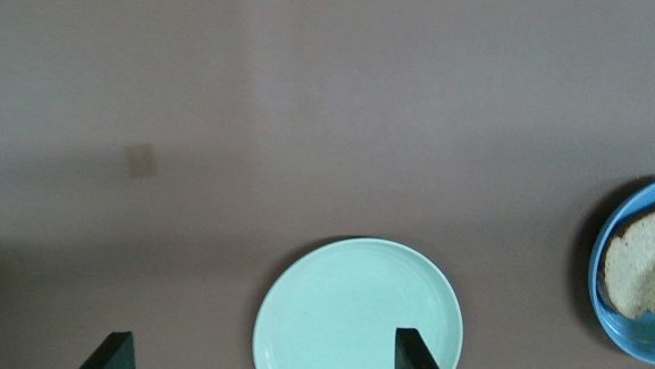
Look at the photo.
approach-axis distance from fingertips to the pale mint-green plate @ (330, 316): 25 cm
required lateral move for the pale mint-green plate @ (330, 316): right
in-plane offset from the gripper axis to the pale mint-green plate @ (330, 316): right by 4 cm; down by 10 cm
